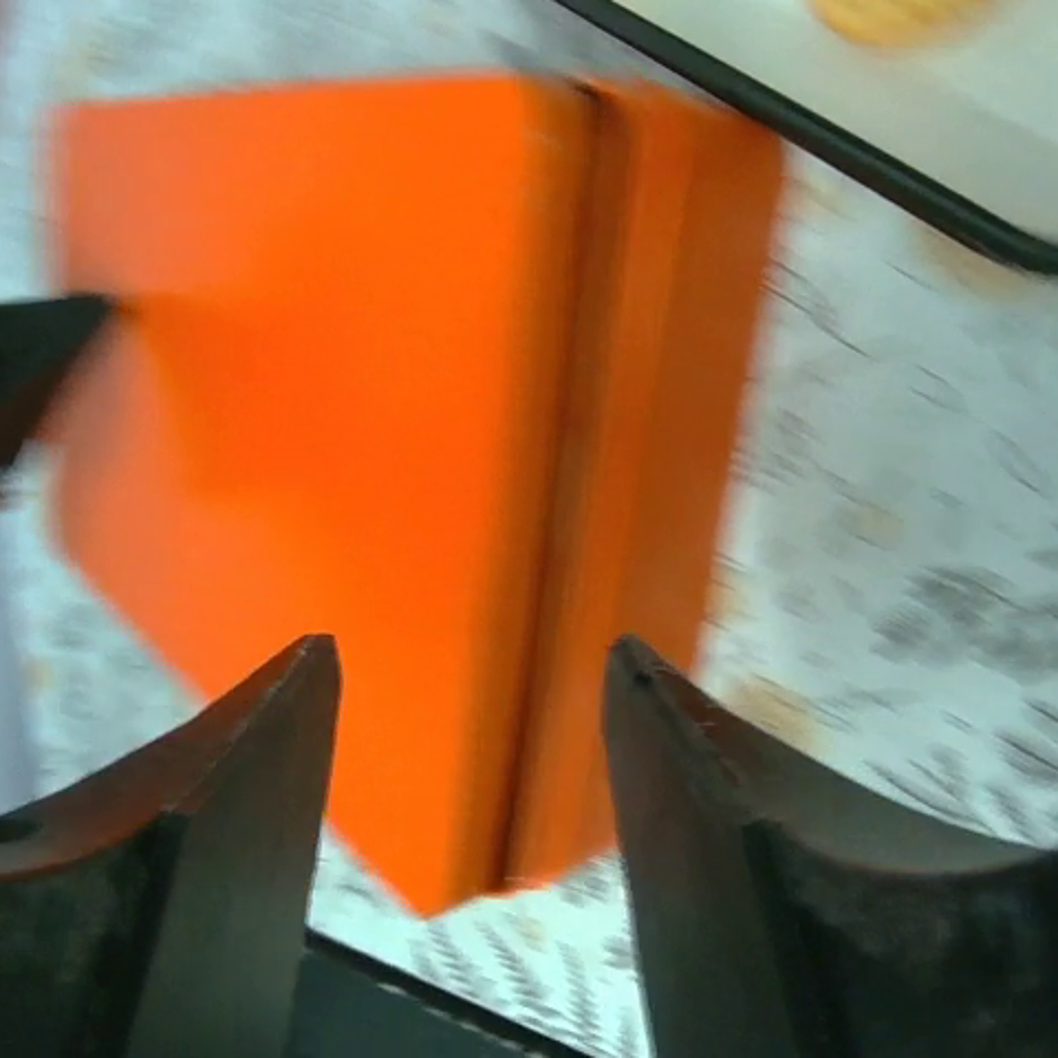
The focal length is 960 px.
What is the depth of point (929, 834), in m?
0.072
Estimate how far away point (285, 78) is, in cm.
38.4
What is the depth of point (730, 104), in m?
0.232
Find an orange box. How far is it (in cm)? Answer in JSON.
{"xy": [395, 424], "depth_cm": 22.6}
